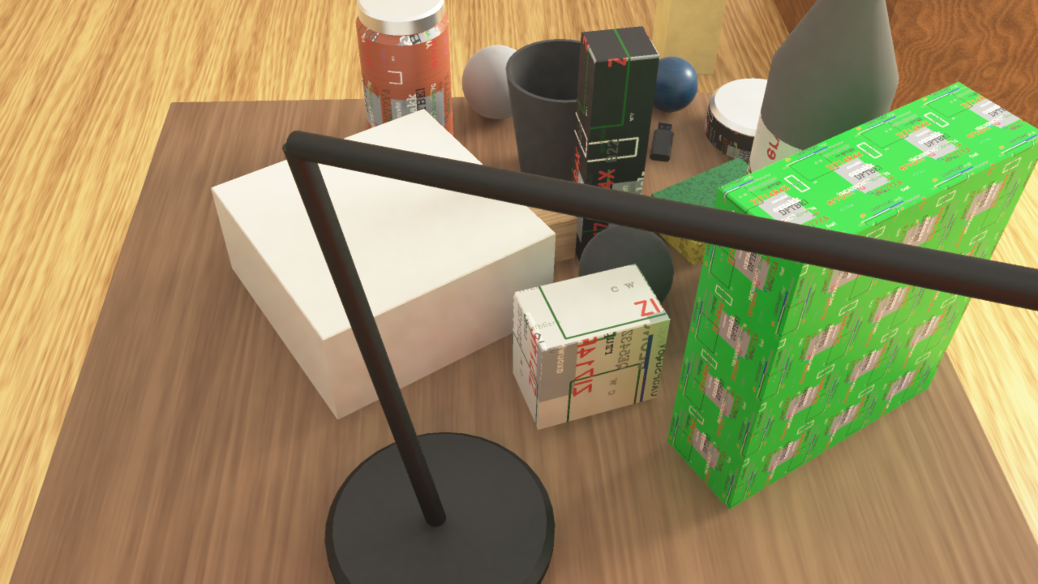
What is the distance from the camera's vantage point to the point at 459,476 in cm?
59.4

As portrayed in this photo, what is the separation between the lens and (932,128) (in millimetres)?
523

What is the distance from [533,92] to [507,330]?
0.219 meters

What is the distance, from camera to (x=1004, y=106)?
1.940 m

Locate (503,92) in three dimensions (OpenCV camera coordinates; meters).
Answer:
(-0.013, -0.169, 0.837)

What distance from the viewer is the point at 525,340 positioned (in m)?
0.620

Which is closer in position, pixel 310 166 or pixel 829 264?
pixel 829 264

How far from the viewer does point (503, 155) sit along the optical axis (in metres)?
0.844

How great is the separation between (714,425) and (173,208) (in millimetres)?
466

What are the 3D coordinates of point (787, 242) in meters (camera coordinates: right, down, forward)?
(0.085, -0.016, 0.314)

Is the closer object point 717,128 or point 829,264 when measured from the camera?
point 829,264

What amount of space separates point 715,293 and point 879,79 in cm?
17.1

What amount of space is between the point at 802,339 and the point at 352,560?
0.273 meters

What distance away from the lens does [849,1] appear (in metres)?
0.557

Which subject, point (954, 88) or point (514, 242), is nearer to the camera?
point (954, 88)

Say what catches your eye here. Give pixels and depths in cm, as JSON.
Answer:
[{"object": "plug", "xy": [662, 143], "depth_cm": 84.7}]

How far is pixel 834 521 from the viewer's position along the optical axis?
59.6cm

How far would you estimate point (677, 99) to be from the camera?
86.3 centimetres
